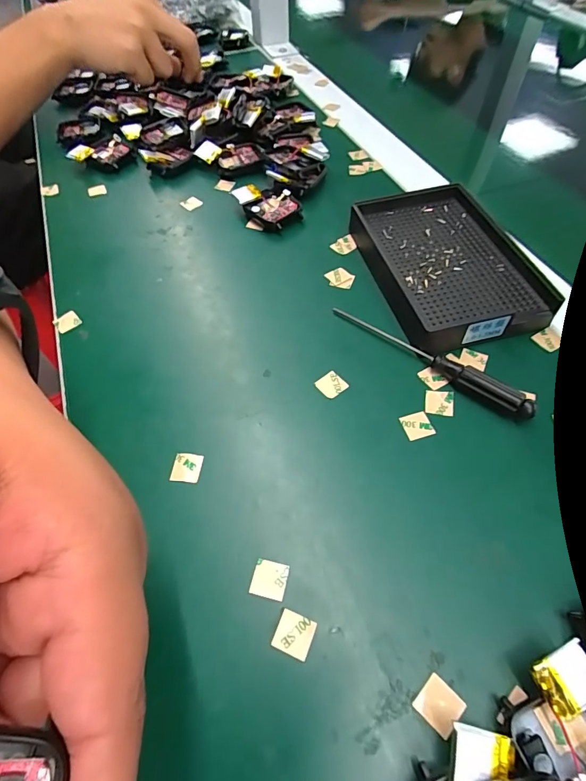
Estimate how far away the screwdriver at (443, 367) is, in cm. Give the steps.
Edge pixels: (334, 314), (535, 411)
True span across the view ≈ 13.4 cm
Span in pixels = sqrt((535 - 334)^2 + (411 - 314)^2) = 223 px
Focal length ≈ 420 px
Depth = focal length * true span / span in pixels = 420 * 13.4 / 223 = 25.2 cm
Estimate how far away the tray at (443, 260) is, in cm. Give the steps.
Edge pixels: (351, 208), (562, 300)
True span across the view ≈ 16.1 cm
Span in pixels = sqrt((562 - 351)^2 + (300 - 208)^2) = 230 px
Depth = focal length * true span / span in pixels = 420 * 16.1 / 230 = 29.4 cm
